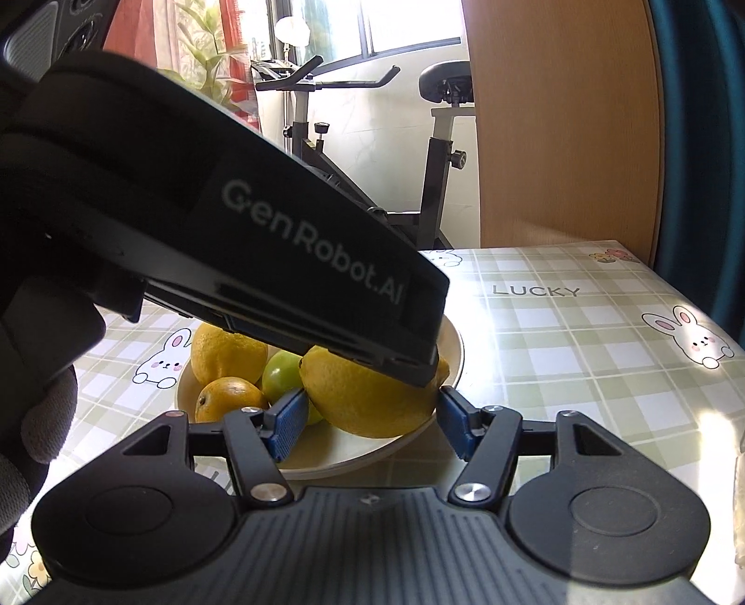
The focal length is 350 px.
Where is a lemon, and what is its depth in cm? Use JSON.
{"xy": [363, 402], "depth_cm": 11.9}
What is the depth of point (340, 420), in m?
0.126
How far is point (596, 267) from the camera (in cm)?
34.4
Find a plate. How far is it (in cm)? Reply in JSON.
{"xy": [324, 450], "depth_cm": 17.9}
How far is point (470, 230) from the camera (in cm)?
126.2
